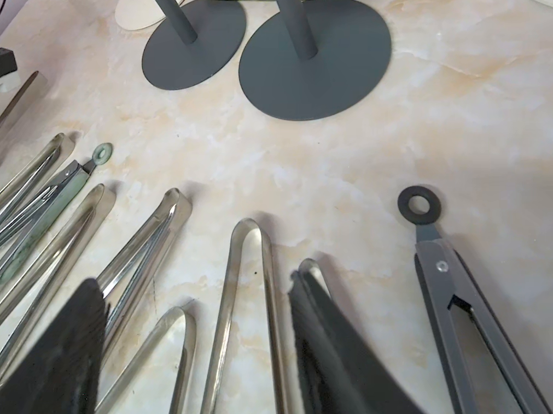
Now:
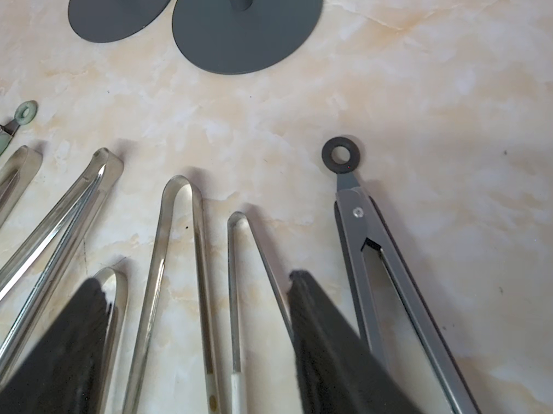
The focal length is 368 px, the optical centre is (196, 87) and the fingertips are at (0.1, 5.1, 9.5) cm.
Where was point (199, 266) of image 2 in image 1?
[269, 315]
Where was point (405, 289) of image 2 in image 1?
[503, 357]
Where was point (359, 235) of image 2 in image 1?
[445, 292]
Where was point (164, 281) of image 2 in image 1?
[233, 326]
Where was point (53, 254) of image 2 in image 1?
[125, 291]
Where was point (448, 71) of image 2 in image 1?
[538, 119]
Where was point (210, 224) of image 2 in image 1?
[280, 271]
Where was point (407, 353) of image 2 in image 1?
out of view
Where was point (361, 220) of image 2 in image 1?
[446, 275]
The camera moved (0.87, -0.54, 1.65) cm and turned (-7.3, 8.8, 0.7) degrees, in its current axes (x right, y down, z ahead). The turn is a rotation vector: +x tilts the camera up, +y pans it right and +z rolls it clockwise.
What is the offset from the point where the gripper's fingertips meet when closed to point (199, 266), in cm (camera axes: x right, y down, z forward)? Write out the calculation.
Match in image 1: (269, 315)
Lens distortion: small, but non-square pixels can throw off triangulation
Estimated depth ≈ 23.7 cm
Right of the camera ≈ 0.2 cm
Down from the camera ≈ 10.8 cm
Offset = (right, down, depth) − fingertips = (0.2, 10.8, 23.7) − (0.1, 5.1, 9.5) = (0.1, 5.7, 14.2) cm
Would the fingertips close on that exact spot? no
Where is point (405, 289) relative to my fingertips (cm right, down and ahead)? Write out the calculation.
Match in image 1: (503, 357)
Lens distortion: small, but non-square pixels can throw off triangulation
Estimated depth ≈ 18.9 cm
Right of the camera ≈ 10.7 cm
Down from the camera ≈ 9.7 cm
Offset = (right, down, depth) − fingertips = (10.7, 9.7, 18.9) − (0.1, 5.1, 9.5) = (10.6, 4.6, 9.4) cm
Would the fingertips close on that exact spot? no
